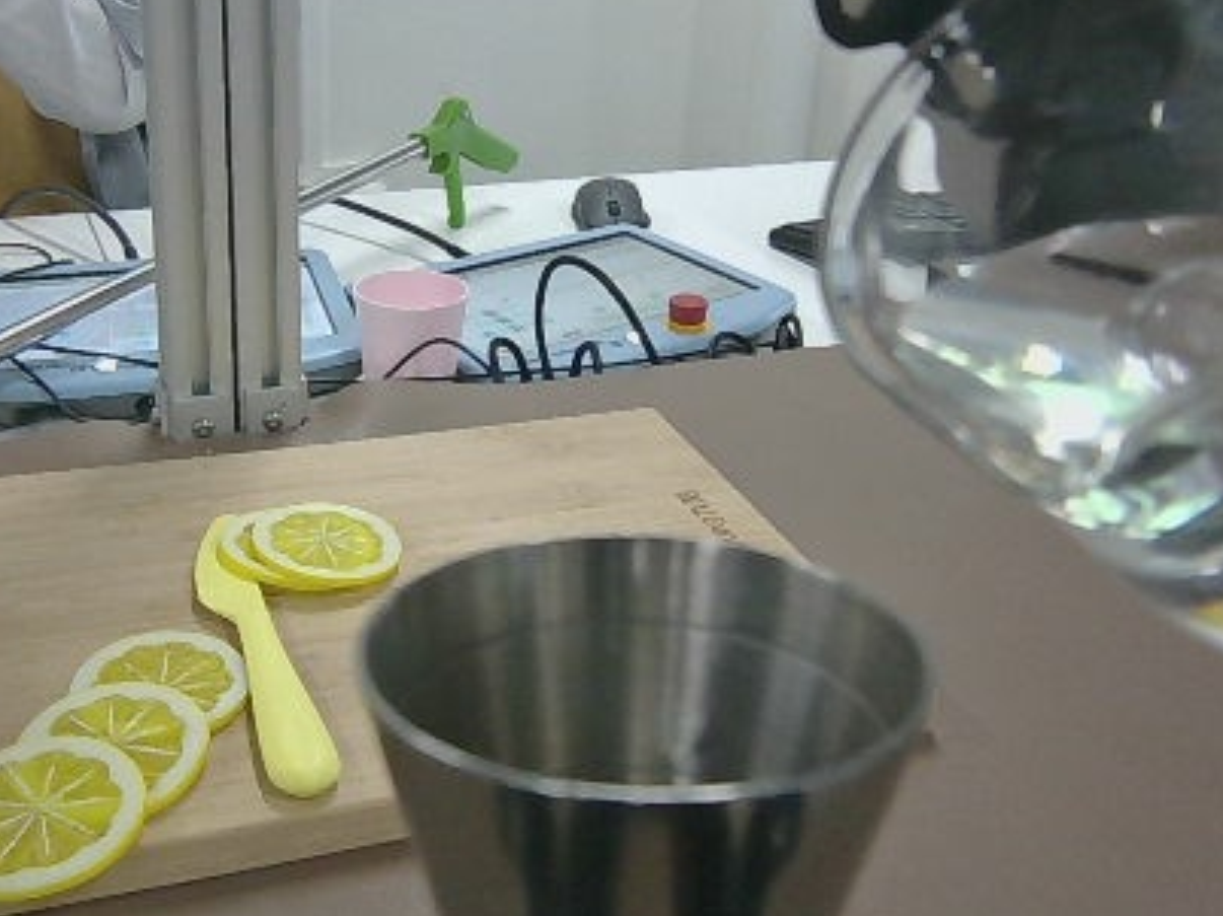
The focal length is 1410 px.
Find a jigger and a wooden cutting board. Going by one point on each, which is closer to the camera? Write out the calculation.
Jigger: pixel (646, 737), depth ≈ 16.7 cm
Wooden cutting board: pixel (53, 567), depth ≈ 53.0 cm
Depths: 16.7 < 53.0
Closer: jigger
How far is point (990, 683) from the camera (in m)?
0.518
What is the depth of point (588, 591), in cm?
16.8
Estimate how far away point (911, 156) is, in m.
0.132
